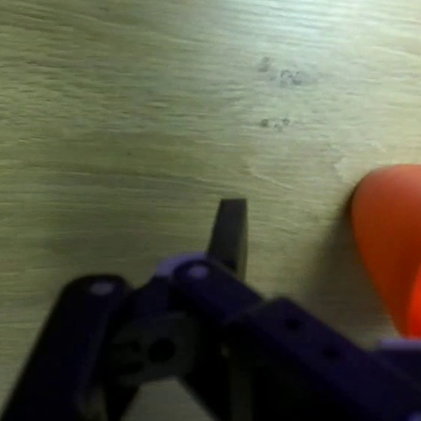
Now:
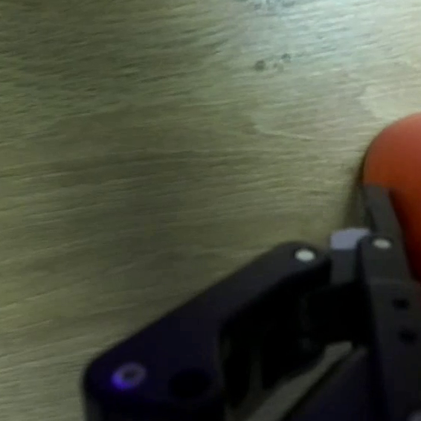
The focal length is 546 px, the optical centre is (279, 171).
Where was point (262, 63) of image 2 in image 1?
[266, 122]
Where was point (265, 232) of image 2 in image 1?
hidden
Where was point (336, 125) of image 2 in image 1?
[312, 182]
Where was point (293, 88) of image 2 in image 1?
[285, 146]
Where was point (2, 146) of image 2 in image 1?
[40, 141]
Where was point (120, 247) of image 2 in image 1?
[117, 243]
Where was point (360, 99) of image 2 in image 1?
[335, 166]
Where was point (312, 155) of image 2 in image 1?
[288, 202]
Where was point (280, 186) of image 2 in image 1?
[258, 220]
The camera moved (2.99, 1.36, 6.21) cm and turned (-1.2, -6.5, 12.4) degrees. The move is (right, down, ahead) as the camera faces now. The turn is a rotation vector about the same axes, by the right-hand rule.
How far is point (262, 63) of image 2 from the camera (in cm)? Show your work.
In image 1: (266, 122)
Lens distortion: small
Corrected for the turn = (266, 122) rotated by (1.2, 6.5, -12.4) degrees = (316, 108)
Parallax in x = 316 - 262 = 54 px
Pixels from centre = 316 - 279 = 37 px
Depth = (focal length × move right - pixels from centre × move ahead) / parallax = (546 × 2.99 - 37 × 6.21) / 54 = (1632.54 - 229.77) / 54 = 1402.77 / 54 = 26.0 cm
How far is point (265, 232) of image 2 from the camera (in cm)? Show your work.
In image 1: hidden, so can't triangulate
Estimated depth ≈ 26.9 cm
